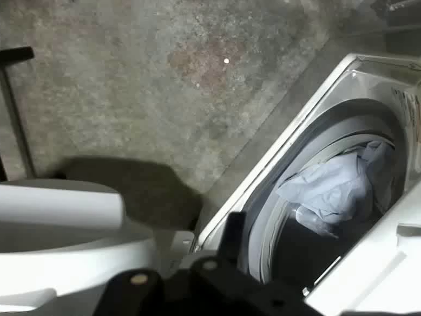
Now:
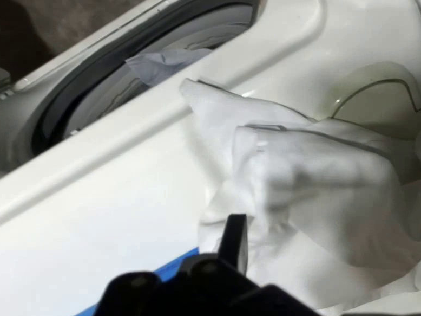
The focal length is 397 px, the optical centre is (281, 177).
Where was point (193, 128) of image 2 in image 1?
[410, 268]
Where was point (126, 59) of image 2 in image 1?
[274, 189]
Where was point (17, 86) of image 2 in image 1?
[200, 240]
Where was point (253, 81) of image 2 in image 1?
out of view
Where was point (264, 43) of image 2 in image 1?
out of view
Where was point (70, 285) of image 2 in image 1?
out of view
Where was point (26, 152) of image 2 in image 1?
hidden
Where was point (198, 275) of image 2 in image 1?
on the gripper
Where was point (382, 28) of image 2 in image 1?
out of view
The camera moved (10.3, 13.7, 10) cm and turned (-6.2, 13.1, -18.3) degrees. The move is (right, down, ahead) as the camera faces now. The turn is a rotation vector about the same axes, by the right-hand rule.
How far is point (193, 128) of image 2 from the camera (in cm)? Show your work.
Match in image 1: (410, 268)
Lens distortion: small
With the camera's turn undone = (410, 268) rotated by (6.2, -13.1, 18.3) degrees = (289, 241)
Disparity in y = 241 - 128 = 113 px
Pixels from centre = 241 - 177 = 64 px
Depth = (focal length * move down - pixels from centre * move ahead) / disparity = (397 * 13.7 - 64 * 10) / 113 = (5438.9 - 640) / 113 = 4798.9 / 113 = 42.5 cm
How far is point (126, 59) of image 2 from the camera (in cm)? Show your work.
Match in image 1: (274, 189)
Lens distortion: small
With the camera's turn undone = (274, 189) rotated by (6.2, -13.1, 18.3) degrees = (186, 129)
Disparity in y = 129 - 59 = 70 px
Pixels from centre = 129 - 177 = -48 px
Depth = (focal length * move down - pixels from centre * move ahead) / disparity = (397 * 13.7 - (-48) * 10) / 70 = (5438.9 - (-480)) / 70 = 5918.9 / 70 = 84.6 cm
